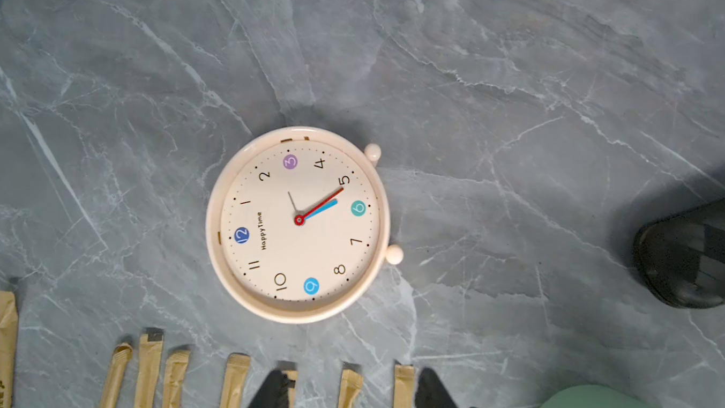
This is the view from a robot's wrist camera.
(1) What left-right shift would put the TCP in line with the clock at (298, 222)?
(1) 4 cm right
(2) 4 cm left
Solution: (2)
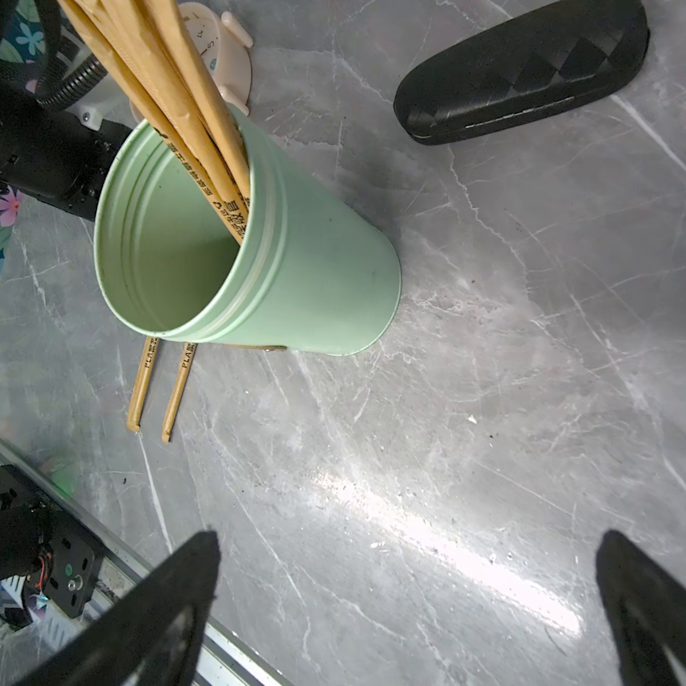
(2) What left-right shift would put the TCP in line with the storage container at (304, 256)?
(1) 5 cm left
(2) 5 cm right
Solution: (1)
